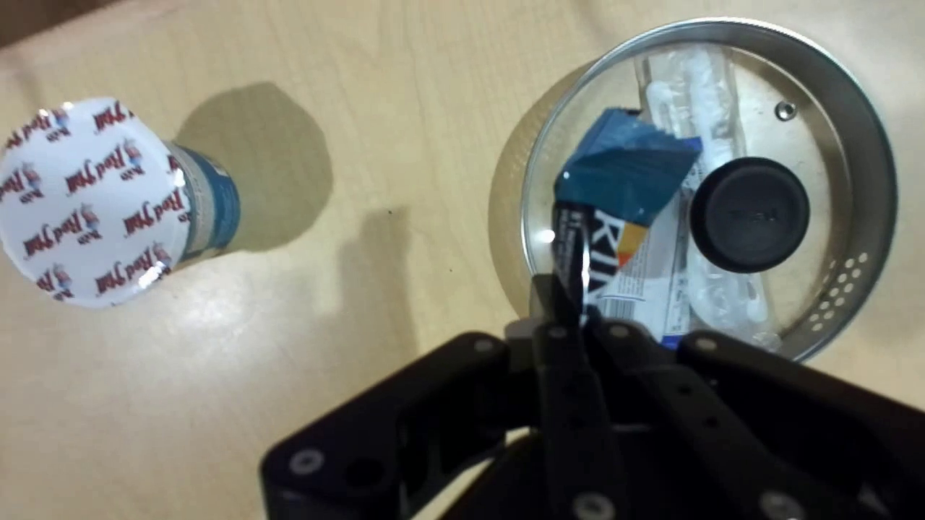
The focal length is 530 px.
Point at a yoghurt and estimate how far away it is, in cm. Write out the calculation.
Pixel: (95, 202)
Edge pixels: (50, 297), (155, 134)
Apparent span = sqrt((155 - 50)^2 + (297 - 134)^2) = 194 px
True span ≈ 9.7 cm
Depth = focal length * true span / apparent span = 530 * 9.7 / 194 = 26.5 cm
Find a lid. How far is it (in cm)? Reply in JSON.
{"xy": [871, 209], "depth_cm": 30.6}
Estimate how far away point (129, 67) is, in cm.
32.7
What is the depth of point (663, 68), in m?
0.310
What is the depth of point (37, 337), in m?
0.351
